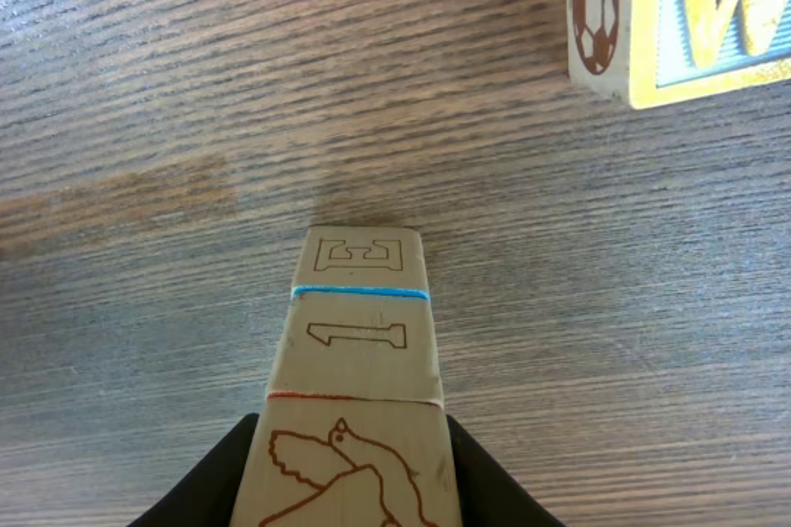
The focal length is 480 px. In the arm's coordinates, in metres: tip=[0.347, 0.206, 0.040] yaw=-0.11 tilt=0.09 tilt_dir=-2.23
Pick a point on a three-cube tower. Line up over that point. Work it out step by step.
Three-cube tower: pixel (358, 330)
Spot straight below the gripper: (359, 296)
Error right in the picture ≈ 0.001 m
Error up in the picture ≈ 0.019 m (measured in the arm's xy plane; from this camera angle, the point appears below the landing spot)
Picture right, in the arm's axes = (cos(yaw), sin(yaw)) = (cos(-0.11), sin(-0.11)) = (0.994, -0.110)
Picture up, in the arm's axes = (-sin(yaw), cos(yaw)) = (0.110, 0.994)
Move = error right * picture right + error up * picture up = 0.001 * (0.994, -0.110) + 0.019 * (0.110, 0.994) = (0.003, 0.019) m
Target = tip + move = (0.347, 0.206) + (0.003, 0.019) = (0.350, 0.225) m
Length of the move = sqrt(0.003^2 + 0.019^2) = 0.019 m
Already lined up (within 0.02 m)? 0.019 < 0.02, so yes
